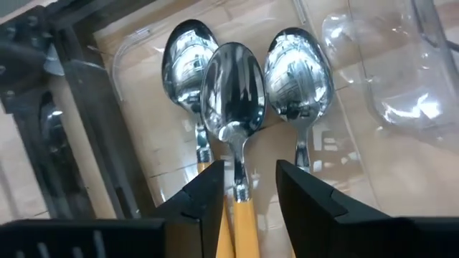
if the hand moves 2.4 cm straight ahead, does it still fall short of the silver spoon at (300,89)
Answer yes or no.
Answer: yes
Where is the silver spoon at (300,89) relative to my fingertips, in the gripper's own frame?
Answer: You'd move 2.9 cm right, 3.3 cm up and 3.5 cm forward.
